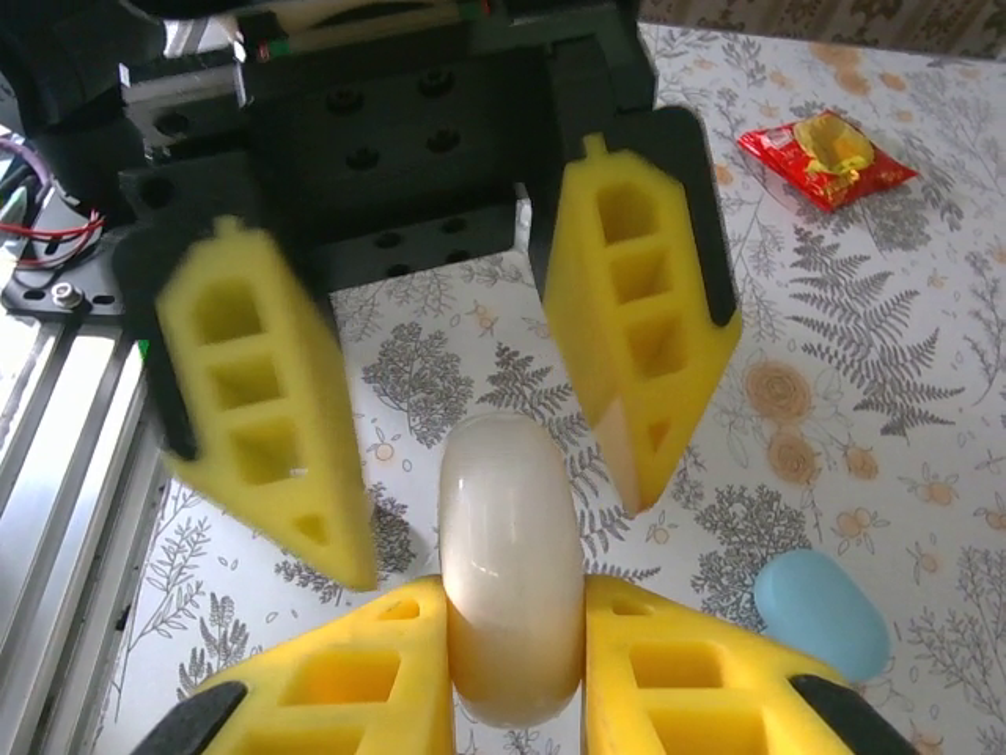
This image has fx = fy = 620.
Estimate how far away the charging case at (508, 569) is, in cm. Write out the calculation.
Real span ≈ 1.9 cm
Endpoints: (442, 577), (581, 562)
Apparent span = √((581 - 442)² + (577 - 562)²) = 140 px
Distance from the camera = focal length × real span / apparent span = 620 × 1.9 / 140 = 8.4 cm
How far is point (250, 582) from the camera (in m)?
0.274
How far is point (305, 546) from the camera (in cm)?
10.1
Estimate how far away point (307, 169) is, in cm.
11.7
